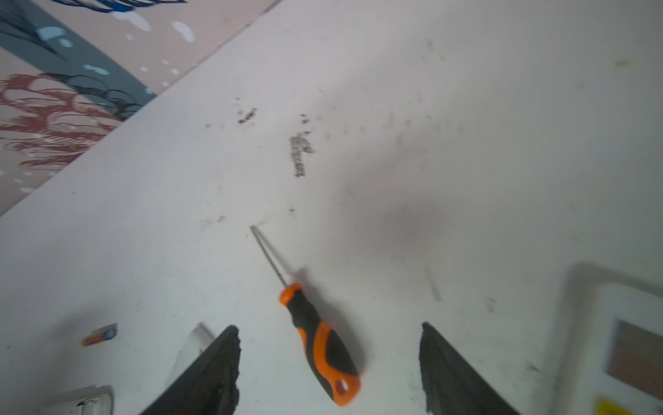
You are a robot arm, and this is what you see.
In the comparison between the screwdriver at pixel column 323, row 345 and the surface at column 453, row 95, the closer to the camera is the screwdriver at pixel column 323, row 345.
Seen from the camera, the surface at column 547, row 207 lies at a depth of 14.7 centimeters.
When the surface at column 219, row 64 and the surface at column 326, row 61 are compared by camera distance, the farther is the surface at column 219, row 64.
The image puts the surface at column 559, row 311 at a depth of 13.3 centimeters.
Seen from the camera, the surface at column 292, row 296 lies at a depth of 18.0 centimeters.
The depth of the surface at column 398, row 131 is 19.8 centimeters.
